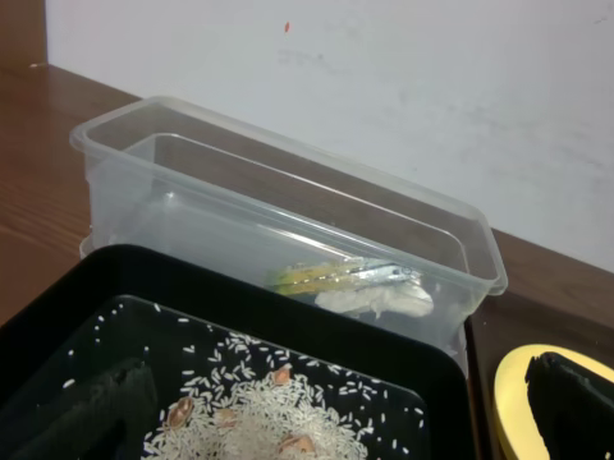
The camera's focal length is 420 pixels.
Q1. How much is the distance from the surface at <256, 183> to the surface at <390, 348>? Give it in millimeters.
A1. 206 millimeters

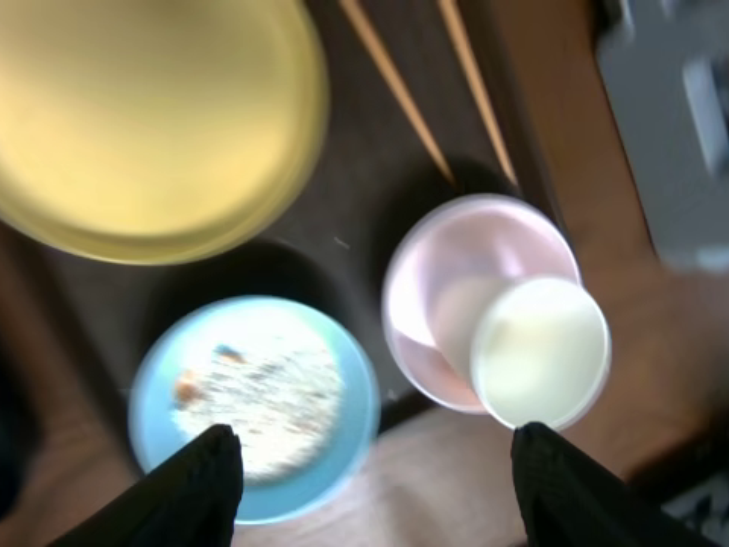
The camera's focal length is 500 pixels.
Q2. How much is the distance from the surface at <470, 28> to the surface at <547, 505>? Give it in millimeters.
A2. 294 millimeters

